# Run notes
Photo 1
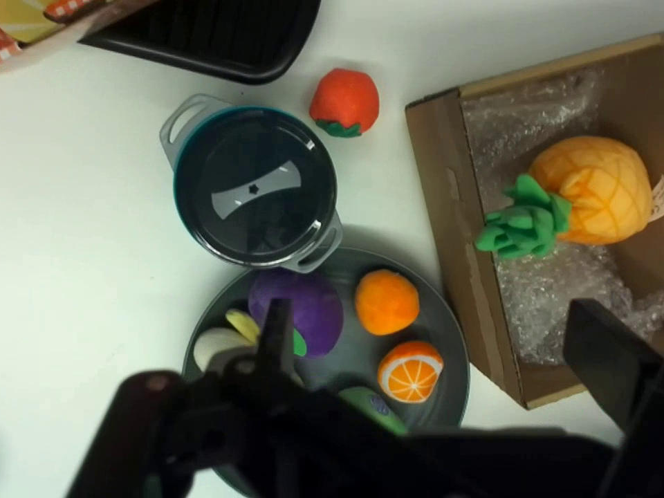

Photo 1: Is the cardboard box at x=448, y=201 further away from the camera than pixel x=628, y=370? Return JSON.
{"result": true}
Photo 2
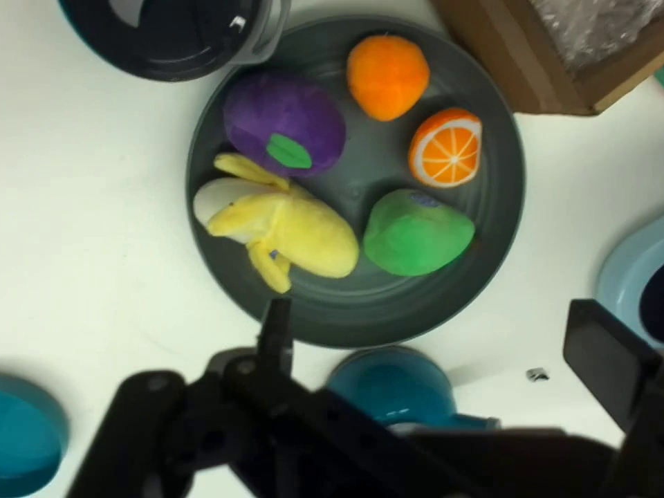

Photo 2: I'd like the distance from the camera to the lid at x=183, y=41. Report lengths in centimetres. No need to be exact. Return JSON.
{"result_cm": 28}
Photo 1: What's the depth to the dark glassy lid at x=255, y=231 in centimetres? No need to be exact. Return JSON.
{"result_cm": 36}
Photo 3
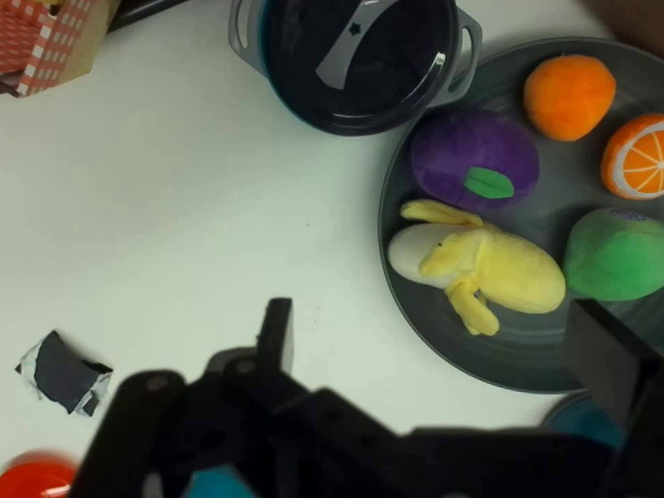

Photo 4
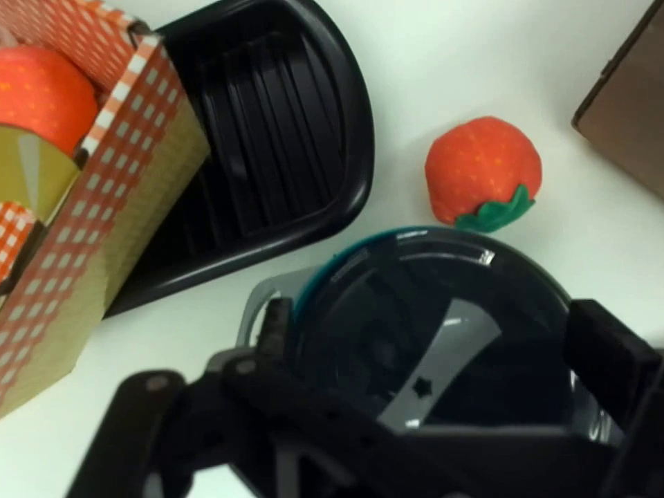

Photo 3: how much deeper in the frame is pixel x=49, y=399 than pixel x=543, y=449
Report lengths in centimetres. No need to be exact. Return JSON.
{"result_cm": 33}
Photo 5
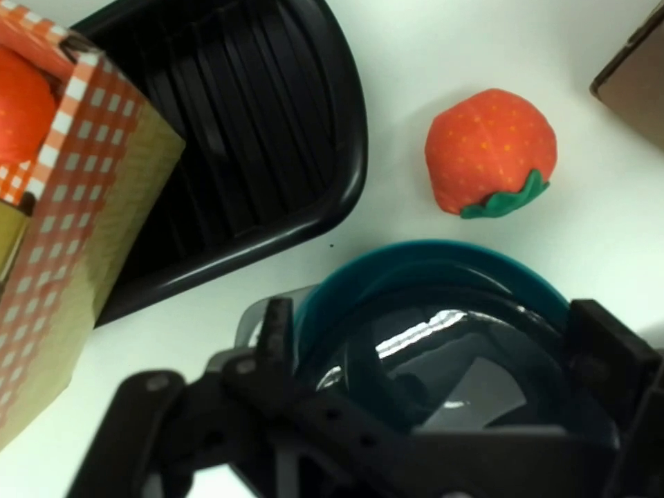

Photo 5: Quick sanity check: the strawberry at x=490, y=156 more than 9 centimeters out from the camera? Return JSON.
{"result": true}
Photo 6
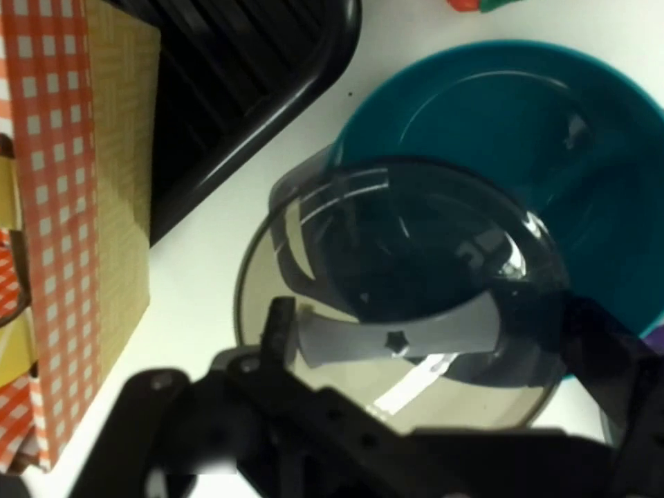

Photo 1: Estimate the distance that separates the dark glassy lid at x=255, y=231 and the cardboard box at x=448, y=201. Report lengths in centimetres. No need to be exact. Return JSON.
{"result_cm": 15}
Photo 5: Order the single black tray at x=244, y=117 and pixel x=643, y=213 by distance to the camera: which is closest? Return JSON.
{"result": "pixel x=643, y=213"}
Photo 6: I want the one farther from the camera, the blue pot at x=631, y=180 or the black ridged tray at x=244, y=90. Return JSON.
{"result": "black ridged tray"}
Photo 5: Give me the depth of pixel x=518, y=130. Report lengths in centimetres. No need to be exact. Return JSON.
{"result_cm": 21}
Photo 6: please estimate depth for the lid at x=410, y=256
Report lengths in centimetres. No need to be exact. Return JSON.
{"result_cm": 16}
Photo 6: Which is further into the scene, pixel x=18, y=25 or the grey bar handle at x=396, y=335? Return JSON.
{"result": "grey bar handle at x=396, y=335"}
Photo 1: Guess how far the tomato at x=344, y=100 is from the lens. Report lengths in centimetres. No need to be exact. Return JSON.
{"result_cm": 39}
